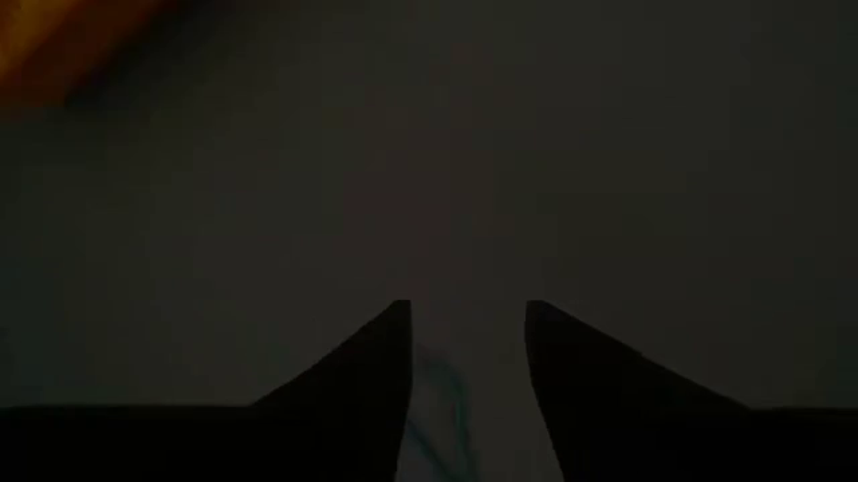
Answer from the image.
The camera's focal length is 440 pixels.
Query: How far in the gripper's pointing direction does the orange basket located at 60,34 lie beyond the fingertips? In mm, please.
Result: Approx. 48 mm
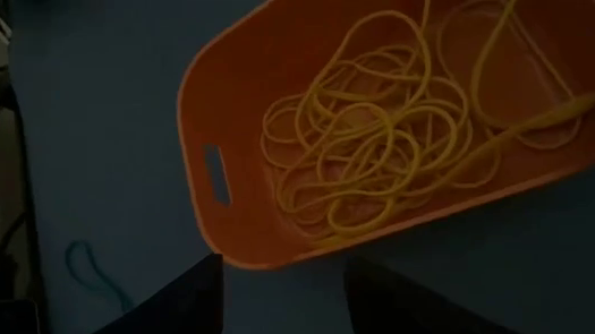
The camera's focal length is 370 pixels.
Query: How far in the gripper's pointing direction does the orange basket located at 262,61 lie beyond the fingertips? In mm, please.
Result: Approx. 91 mm
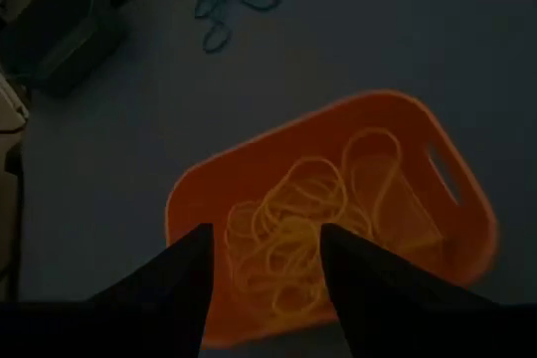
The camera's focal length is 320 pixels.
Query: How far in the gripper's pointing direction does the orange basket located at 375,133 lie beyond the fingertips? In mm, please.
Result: Approx. 89 mm
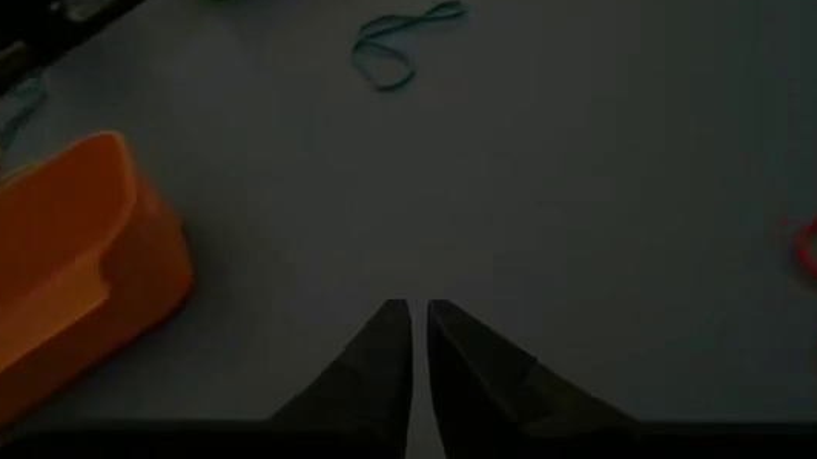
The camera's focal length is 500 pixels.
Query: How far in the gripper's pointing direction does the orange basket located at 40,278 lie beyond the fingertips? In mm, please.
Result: Approx. 167 mm
